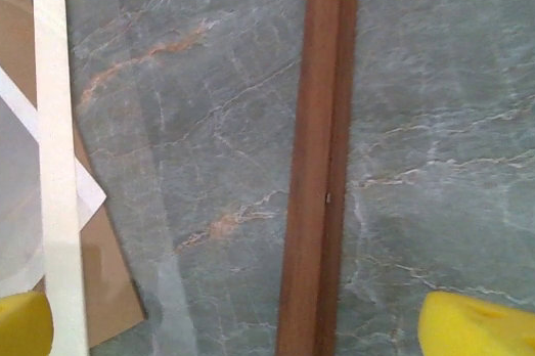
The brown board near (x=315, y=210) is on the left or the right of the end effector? right
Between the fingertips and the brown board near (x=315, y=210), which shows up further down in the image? the fingertips
